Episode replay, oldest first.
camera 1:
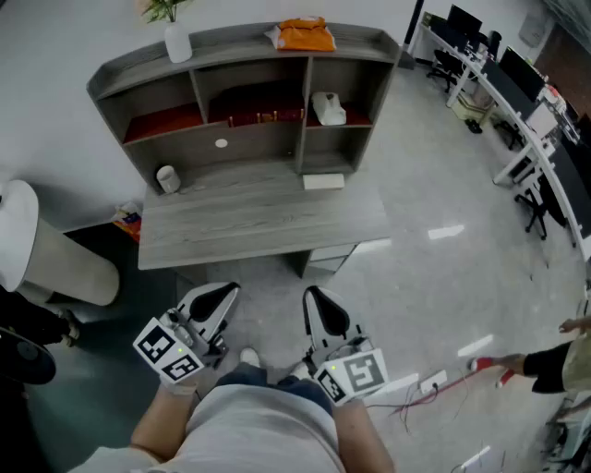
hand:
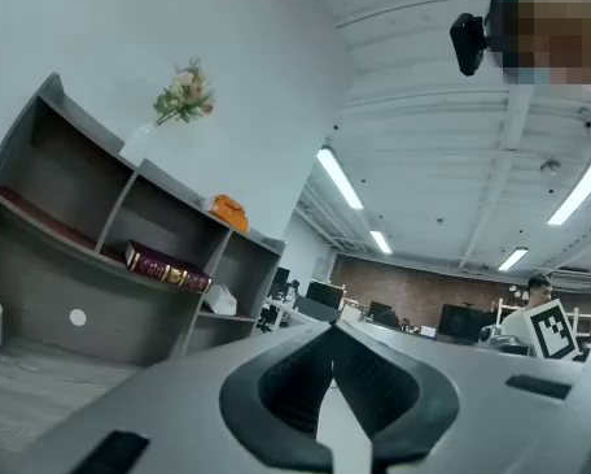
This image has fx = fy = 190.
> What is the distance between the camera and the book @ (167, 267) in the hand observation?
47.0 cm
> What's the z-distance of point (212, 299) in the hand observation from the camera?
65.0 cm
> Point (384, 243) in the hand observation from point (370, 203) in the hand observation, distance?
129.3 cm
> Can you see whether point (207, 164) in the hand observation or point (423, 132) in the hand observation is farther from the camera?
point (423, 132) in the hand observation
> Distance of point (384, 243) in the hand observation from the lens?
414.6 cm
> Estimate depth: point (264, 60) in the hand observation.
71.8 cm
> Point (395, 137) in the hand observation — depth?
183.5 cm
